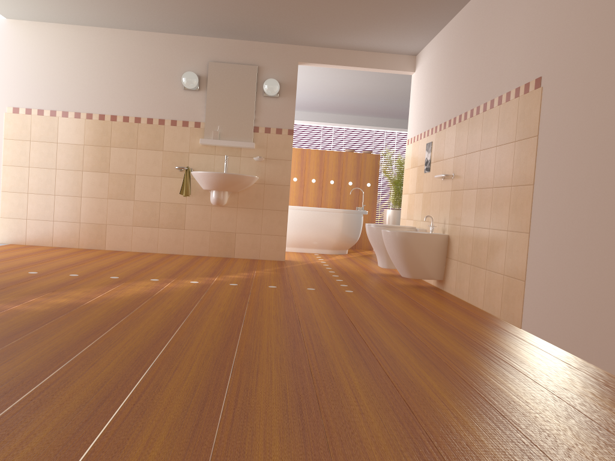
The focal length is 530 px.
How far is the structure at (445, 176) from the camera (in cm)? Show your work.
Edges: (434, 177), (454, 176)
Actual size ≈ 16.5 cm
Size in the image = √((454 − 434)² + (177 − 176)²) = 20 px
Depth = focal length × actual size ÷ size in the image = 530 × 16.5 ÷ 20 = 437.2 cm
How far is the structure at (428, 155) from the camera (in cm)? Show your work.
Edges: (429, 142), (426, 173)
Actual size ≈ 28.7 cm
Size in the image = √((429 − 426)² + (173 − 142)²) = 31 px
Depth = focal length × actual size ÷ size in the image = 530 × 28.7 ÷ 31 = 490.7 cm
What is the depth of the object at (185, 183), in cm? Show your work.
Edges: (189, 168), (183, 196)
Actual size ≈ 29.0 cm
Size in the image = √((189 − 183)² + (196 − 168)²) = 29 px
Depth = focal length × actual size ÷ size in the image = 530 × 29.0 ÷ 29 = 530.0 cm
